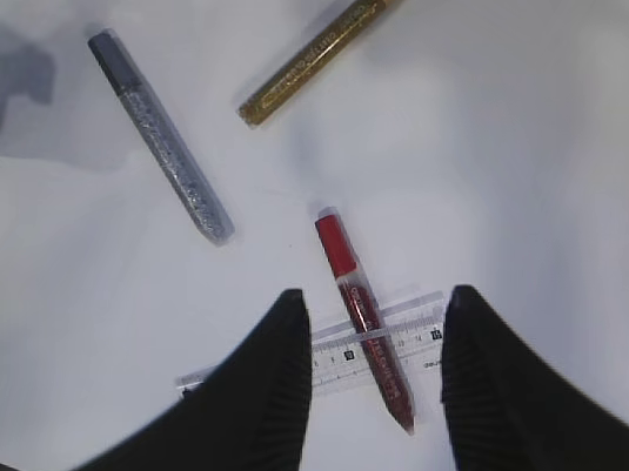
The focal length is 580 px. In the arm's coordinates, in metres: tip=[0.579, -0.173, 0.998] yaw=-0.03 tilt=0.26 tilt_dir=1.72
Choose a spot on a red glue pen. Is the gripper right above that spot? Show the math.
Red glue pen: at (346, 269)
Where the gripper would land: (383, 166)
Offset right in the image ≈ -0.019 m
Offset up in the image ≈ -0.056 m
Image right, in the arm's axes = (cos(yaw), sin(yaw)) = (cos(-0.03), sin(-0.03)) = (1.000, -0.030)
Image up, in the arm's axes = (-sin(yaw), cos(yaw)) = (0.030, 1.000)
Move = offset right × image right + offset up × image up = -0.019 × (1.000, -0.030) + (-0.056) × (0.030, 1.000) = (-0.021, -0.055) m
Goal = tip + move = (0.579, -0.173) + (-0.021, -0.055) = (0.558, -0.228) m
Length of the move = √((-0.021)² + (-0.055)²) = 0.059 m
Lined up (within 0.02 m)? 0.059 ≥ 0.02, so no
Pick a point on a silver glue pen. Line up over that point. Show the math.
Silver glue pen: at (160, 135)
Where the gripper would land: (383, 166)
Offset right in the image ≈ -0.122 m
Offset up in the image ≈ 0.016 m
Image right, in the arm's axes = (cos(yaw), sin(yaw)) = (cos(-0.03), sin(-0.03)) = (1.000, -0.030)
Image up, in the arm's axes = (-sin(yaw), cos(yaw)) = (0.030, 1.000)
Move = offset right × image right + offset up × image up = -0.122 × (1.000, -0.030) + 0.016 × (0.030, 1.000) = (-0.122, 0.020) m
Goal = tip + move = (0.579, -0.173) + (-0.122, 0.020) = (0.457, -0.153) m
Length of the move = √((-0.122)² + 0.020²) = 0.124 m
Already lined up (within 0.02 m)? 0.124 ≥ 0.02, so no
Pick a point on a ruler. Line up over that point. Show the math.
Ruler: at (414, 322)
Where the gripper would land: (383, 166)
Offset right in the image ≈ 0.018 m
Offset up in the image ≈ -0.084 m
Image right, in the arm's axes = (cos(yaw), sin(yaw)) = (cos(-0.03), sin(-0.03)) = (1.000, -0.030)
Image up, in the arm's axes = (-sin(yaw), cos(yaw)) = (0.030, 1.000)
Move = offset right × image right + offset up × image up = 0.018 × (1.000, -0.030) + (-0.084) × (0.030, 1.000) = (0.015, -0.085) m
Goal = tip + move = (0.579, -0.173) + (0.015, -0.085) = (0.594, -0.258) m
Length of the move = √(0.015² + (-0.085)²) = 0.086 m
Already lined up (within 0.02 m)? 0.086 ≥ 0.02, so no
